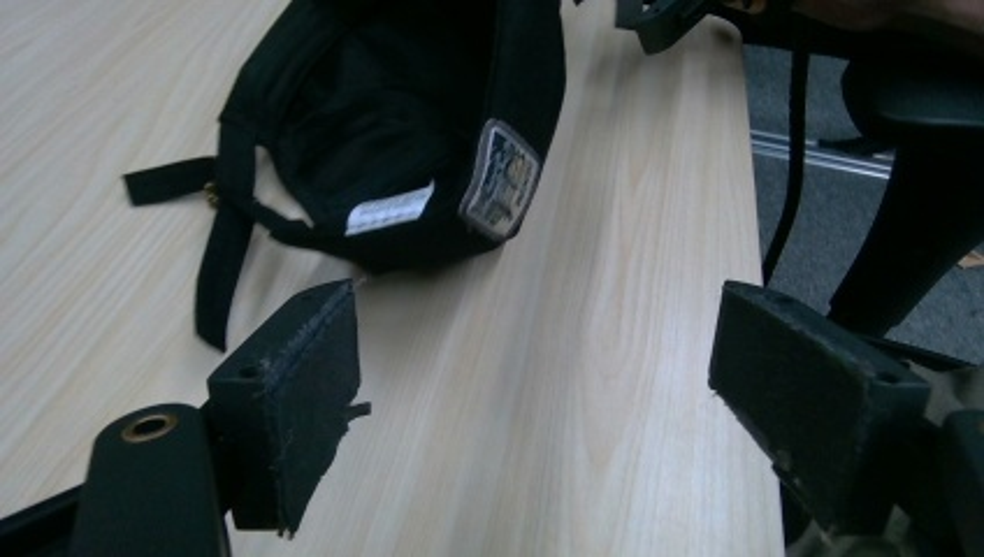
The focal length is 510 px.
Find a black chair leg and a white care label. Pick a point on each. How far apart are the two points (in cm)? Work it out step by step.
Black chair leg: at (927, 228), depth ≈ 38.4 cm
White care label: at (381, 214), depth ≈ 20.0 cm
Gap across the image ≈ 37.8 cm
Depth gap = 38.4 − 20.0 = 18.4 cm
Distance = √(gap across the image² + depth gap²) = √(37.8² + 18.4²) = 42.0 cm
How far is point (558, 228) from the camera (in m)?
0.263
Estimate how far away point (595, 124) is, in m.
0.310
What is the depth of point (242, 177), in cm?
24.4
